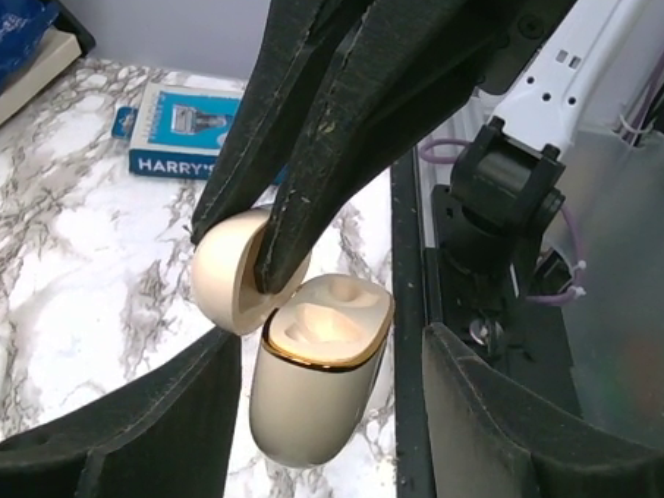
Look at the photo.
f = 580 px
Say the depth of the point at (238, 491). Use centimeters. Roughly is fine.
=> 38 centimeters
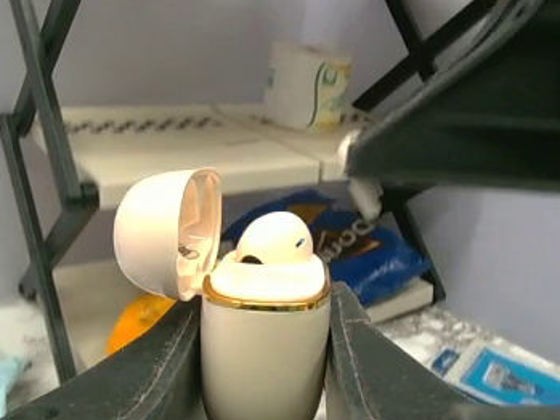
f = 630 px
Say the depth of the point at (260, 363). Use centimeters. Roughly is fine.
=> 10 centimeters
